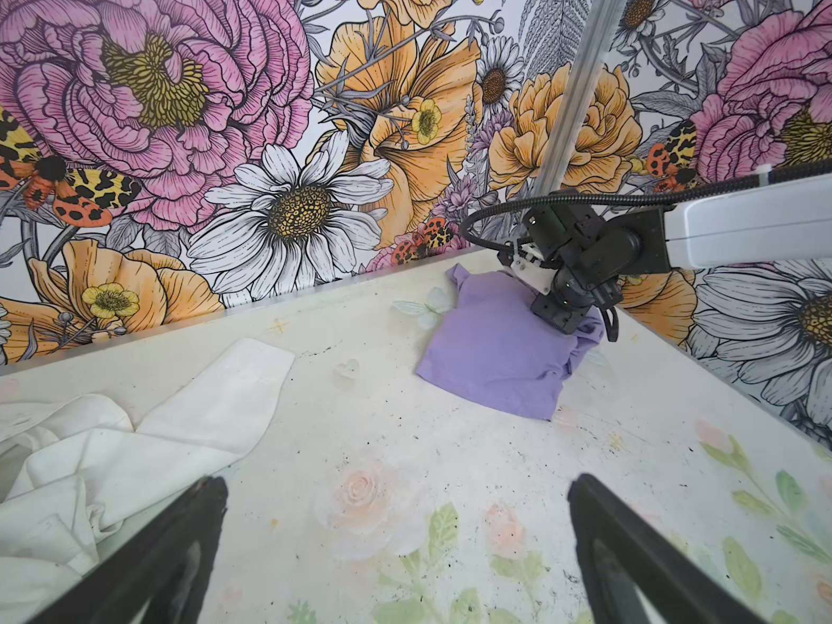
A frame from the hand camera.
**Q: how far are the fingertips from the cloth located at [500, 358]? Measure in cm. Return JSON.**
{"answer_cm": 44}

